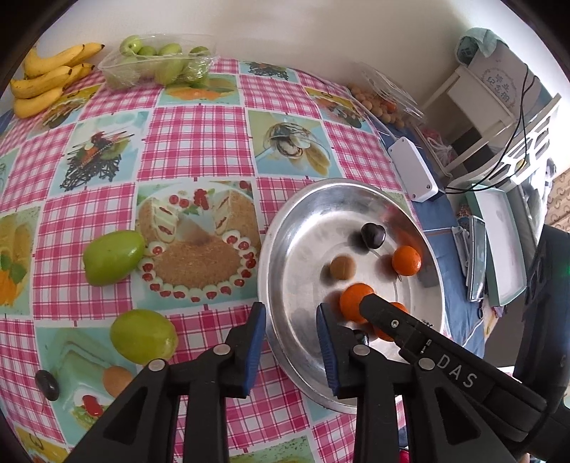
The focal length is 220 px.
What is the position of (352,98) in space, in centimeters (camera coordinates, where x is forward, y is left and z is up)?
(36.7, -13.4, 32.2)

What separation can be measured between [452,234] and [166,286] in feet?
1.58

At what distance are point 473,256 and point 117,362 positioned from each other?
524 mm

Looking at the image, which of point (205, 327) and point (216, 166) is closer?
point (205, 327)

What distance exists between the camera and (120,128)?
0.17 m

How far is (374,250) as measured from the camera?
0.24 m

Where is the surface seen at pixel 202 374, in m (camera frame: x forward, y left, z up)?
(0.060, 0.028, -0.041)

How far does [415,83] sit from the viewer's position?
1.269 ft

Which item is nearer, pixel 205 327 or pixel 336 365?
pixel 336 365

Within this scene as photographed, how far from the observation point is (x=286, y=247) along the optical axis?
0.632 ft

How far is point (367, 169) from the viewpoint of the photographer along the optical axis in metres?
0.30

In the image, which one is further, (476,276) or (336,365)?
(476,276)

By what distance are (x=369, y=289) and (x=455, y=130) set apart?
85.5 cm

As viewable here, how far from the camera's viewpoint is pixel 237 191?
0.664 feet

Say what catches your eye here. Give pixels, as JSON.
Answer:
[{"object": "bench", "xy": [484, 95]}]

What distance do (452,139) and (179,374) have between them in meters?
1.02

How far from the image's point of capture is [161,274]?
0.504ft

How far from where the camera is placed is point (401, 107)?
337mm
